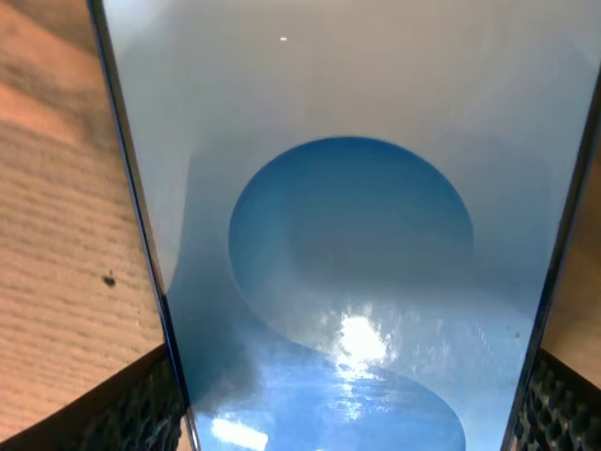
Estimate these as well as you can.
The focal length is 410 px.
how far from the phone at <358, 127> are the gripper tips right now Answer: Something like 5.7 cm.
